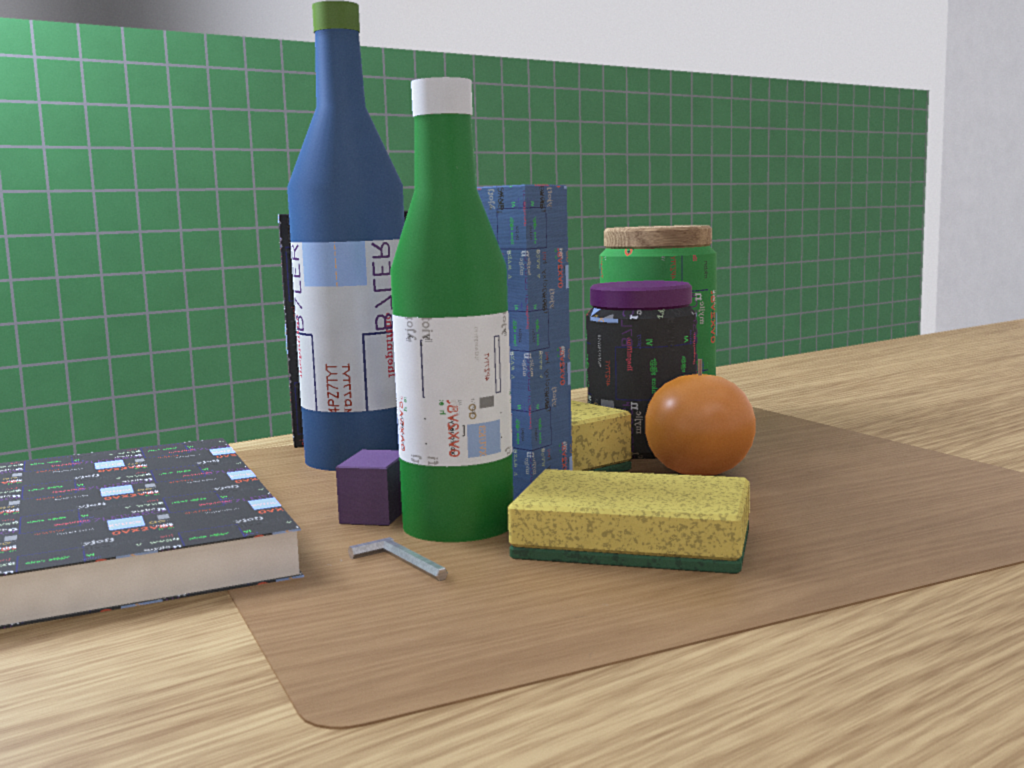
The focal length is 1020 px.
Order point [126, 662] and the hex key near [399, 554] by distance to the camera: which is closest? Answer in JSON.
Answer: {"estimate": "point [126, 662]"}
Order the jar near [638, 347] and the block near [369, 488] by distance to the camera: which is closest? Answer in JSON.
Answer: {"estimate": "block"}
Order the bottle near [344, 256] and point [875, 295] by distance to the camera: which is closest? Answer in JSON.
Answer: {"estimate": "bottle near [344, 256]"}
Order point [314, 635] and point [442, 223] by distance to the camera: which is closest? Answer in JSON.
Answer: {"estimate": "point [314, 635]"}
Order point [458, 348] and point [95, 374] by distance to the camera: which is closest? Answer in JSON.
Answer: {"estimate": "point [458, 348]"}
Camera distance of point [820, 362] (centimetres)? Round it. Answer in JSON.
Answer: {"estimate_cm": 108}
